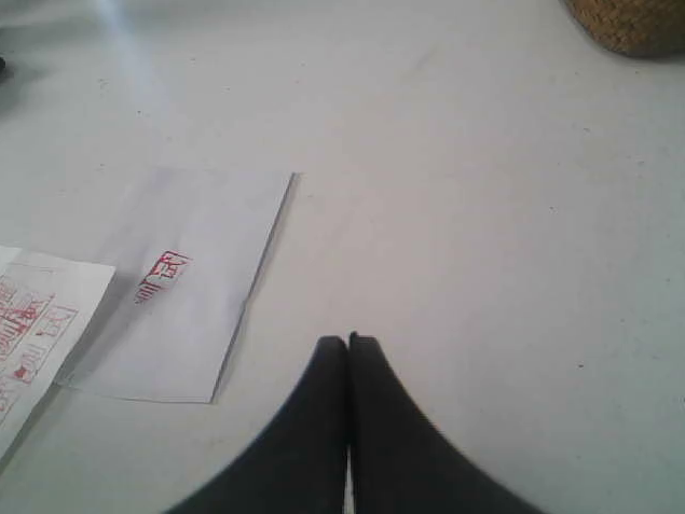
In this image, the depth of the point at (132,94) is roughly 0.42 m.
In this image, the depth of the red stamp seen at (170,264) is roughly 0.29 m.
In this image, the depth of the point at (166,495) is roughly 0.21 m.
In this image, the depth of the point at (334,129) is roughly 0.36 m.
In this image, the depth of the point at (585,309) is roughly 0.24 m.
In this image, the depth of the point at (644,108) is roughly 0.34 m.
